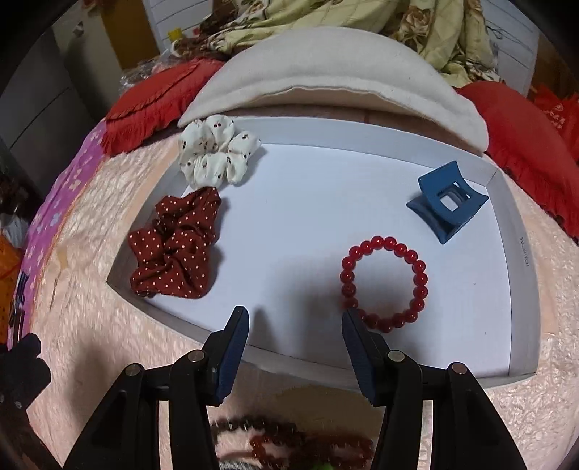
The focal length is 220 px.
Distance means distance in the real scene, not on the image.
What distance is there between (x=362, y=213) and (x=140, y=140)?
0.351 meters

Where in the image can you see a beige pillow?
(325, 65)

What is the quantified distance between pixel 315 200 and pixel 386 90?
0.157m

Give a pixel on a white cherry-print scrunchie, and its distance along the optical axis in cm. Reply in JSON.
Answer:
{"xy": [216, 152], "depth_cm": 18.8}

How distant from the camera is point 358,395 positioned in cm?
11.2

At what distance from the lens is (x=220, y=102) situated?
0.240 m

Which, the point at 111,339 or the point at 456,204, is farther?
the point at 456,204

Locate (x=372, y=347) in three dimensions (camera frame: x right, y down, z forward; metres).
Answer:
(0.034, 0.038, 0.084)

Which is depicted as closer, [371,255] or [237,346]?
[237,346]

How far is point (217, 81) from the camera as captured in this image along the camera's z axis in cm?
23.2

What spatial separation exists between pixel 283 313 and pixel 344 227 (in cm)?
7.7

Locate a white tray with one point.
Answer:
(517, 253)

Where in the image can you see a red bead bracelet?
(383, 282)

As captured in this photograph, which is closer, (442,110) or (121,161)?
(442,110)

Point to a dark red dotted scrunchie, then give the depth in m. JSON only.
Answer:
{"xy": [177, 246], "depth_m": 0.143}

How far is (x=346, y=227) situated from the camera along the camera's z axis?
0.532ft

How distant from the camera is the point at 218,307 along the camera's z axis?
145 millimetres

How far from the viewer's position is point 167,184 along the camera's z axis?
0.602ft

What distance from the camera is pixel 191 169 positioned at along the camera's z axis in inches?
7.07

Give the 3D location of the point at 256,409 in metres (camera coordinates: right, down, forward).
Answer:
(-0.022, 0.094, 0.114)

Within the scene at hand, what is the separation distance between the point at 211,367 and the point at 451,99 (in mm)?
318

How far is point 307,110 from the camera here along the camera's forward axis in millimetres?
255
